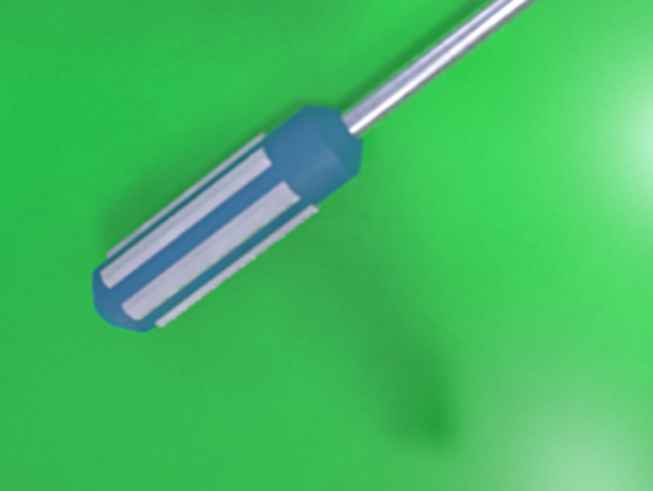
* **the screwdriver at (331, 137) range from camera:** 97 mm
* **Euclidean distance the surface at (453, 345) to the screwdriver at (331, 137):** 37 mm
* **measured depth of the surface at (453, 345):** 112 mm
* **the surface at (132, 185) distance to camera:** 115 mm
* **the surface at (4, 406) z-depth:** 126 mm
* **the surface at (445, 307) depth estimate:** 110 mm
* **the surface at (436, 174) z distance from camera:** 106 mm
